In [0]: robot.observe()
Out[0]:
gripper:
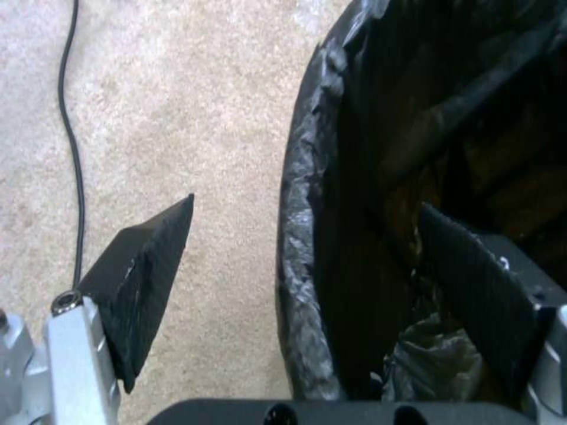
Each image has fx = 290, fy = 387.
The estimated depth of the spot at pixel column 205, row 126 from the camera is 41 centimetres.
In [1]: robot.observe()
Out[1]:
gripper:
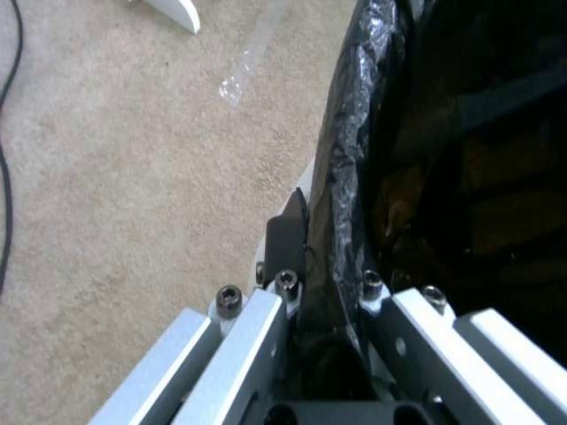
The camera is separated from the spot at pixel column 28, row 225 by 41 centimetres.
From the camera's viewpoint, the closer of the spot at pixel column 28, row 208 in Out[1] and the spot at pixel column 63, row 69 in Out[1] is the spot at pixel column 28, row 208 in Out[1].
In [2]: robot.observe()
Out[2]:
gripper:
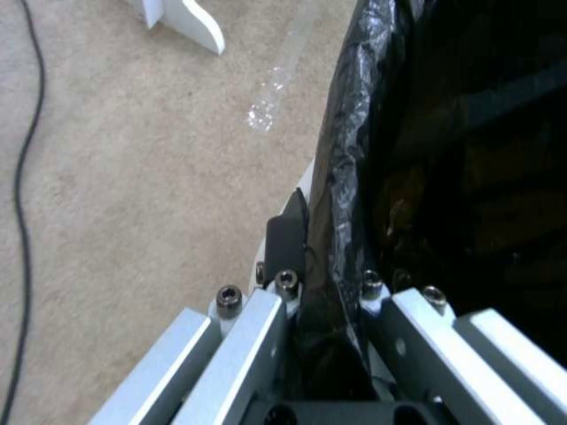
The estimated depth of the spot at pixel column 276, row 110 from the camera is 56 centimetres.
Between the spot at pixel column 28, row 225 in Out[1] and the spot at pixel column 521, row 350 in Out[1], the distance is 54 centimetres.
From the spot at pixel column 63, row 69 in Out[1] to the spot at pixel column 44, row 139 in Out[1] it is 12 centimetres.
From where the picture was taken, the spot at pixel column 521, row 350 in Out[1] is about 7 centimetres away.
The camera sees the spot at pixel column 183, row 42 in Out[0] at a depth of 45 centimetres.
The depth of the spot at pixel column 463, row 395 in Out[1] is 6 centimetres.
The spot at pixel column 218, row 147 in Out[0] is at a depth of 40 centimetres.
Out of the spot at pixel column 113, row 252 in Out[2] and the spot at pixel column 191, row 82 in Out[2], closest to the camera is the spot at pixel column 113, row 252 in Out[2].
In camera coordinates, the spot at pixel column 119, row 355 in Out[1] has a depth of 39 centimetres.
